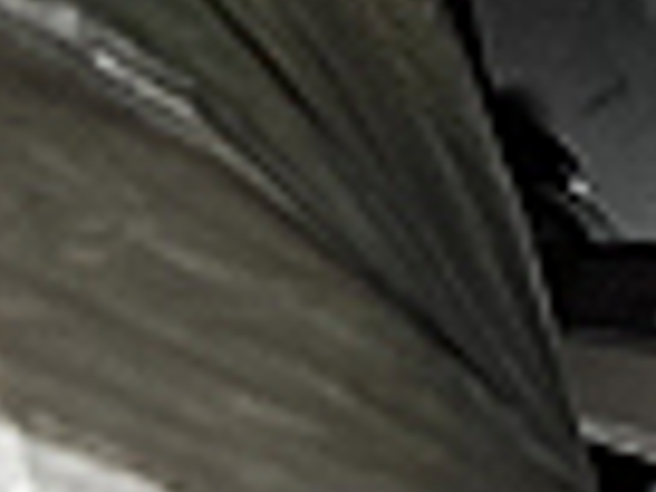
Could you tell me how far apart the spot at pixel [574, 33] and the spot at pixel [612, 91] really are? Give it in metres. Number only. 0.043
Work out how far the spot at pixel [631, 4] is from the camera's viewpoint. Give it in metres. Number only. 0.546
The spot at pixel [631, 4] to the spot at pixel [545, 110], how far? Give it in metres. Number only. 0.101
From the camera, how far is the spot at pixel [641, 4]? Give it in metres. Number only. 0.550
How far does the camera sit from the spot at pixel [612, 91]? Give it in metres. Number only. 0.533
Quick one: depth of the spot at pixel [487, 62]? Give it in metres. Number only. 0.496
How much distance separates the camera from the spot at pixel [496, 14]? Give it in metres. Number only. 0.502
